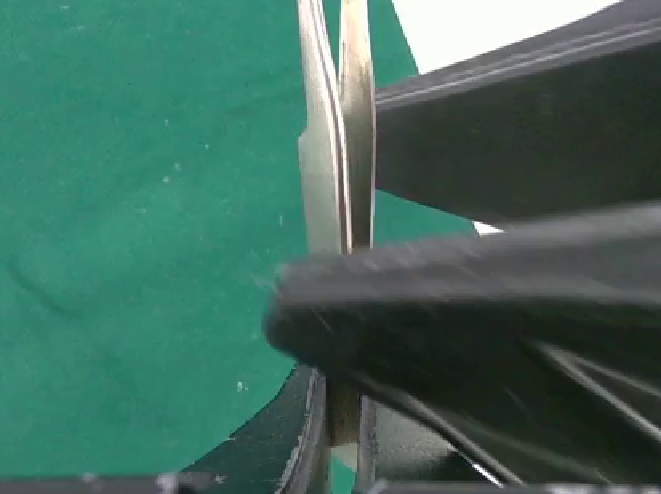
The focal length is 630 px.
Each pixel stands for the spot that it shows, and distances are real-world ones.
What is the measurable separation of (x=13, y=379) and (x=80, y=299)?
1.79 inches

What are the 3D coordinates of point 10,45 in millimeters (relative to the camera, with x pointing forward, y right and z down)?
(307, -147, -93)

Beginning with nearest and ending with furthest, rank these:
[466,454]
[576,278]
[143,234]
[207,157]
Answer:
[576,278] → [466,454] → [143,234] → [207,157]

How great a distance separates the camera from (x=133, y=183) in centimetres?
33.0

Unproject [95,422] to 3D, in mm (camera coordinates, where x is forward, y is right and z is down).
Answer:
(301, -111, 83)

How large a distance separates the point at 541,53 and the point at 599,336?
0.050 metres

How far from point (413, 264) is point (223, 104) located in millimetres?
313

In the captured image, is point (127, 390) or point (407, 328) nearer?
point (407, 328)

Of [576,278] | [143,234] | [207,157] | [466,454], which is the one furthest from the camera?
[207,157]

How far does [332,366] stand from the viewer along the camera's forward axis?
0.090m

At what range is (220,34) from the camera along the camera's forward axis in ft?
1.225

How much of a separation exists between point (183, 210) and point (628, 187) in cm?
27.1

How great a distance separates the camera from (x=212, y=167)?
0.358 metres

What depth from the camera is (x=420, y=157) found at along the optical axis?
4.44 inches

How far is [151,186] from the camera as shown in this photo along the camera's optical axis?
13.21 inches

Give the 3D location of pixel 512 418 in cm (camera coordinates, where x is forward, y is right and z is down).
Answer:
(8.2, 2.5, 2.3)

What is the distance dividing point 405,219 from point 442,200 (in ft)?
1.049

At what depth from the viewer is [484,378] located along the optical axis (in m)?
0.079

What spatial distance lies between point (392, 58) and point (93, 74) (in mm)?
209

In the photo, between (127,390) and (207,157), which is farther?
(207,157)

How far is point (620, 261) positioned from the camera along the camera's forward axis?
0.062m

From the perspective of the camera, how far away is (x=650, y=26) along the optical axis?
8.8 centimetres

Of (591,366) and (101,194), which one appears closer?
(591,366)
